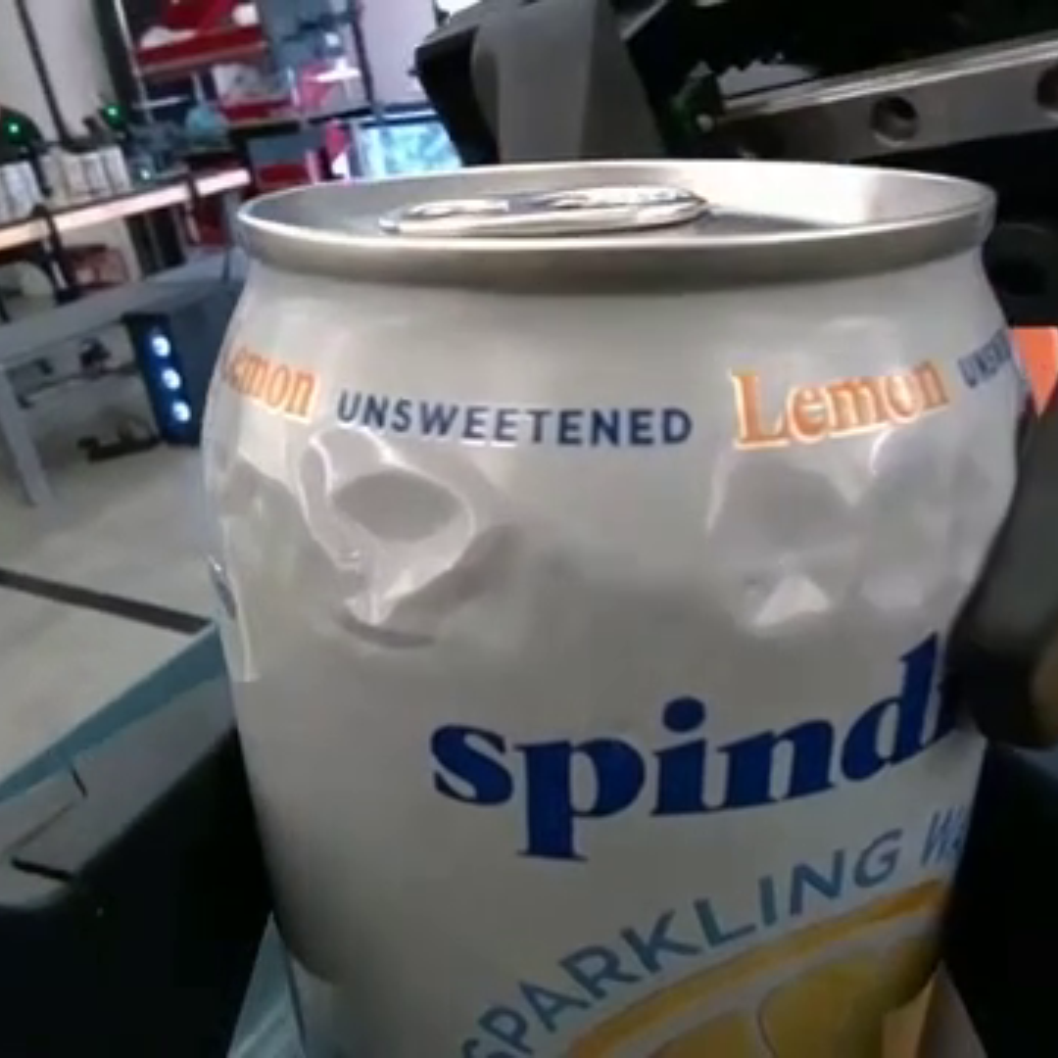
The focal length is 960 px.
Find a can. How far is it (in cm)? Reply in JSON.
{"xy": [609, 436], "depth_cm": 5.4}
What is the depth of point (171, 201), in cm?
318.8
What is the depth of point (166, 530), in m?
2.766
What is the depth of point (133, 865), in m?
0.066
